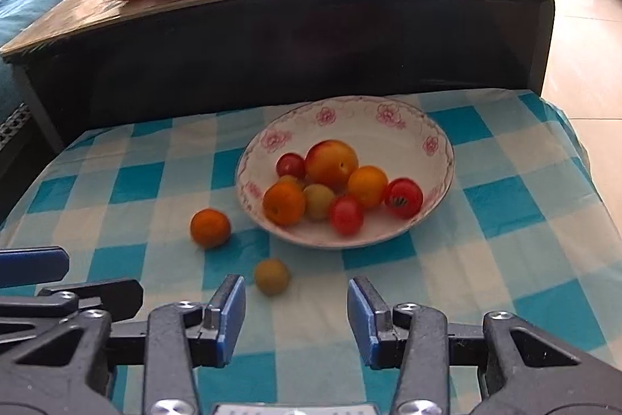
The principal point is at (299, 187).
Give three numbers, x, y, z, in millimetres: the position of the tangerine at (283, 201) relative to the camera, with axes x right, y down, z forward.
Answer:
(-9, 10, 315)
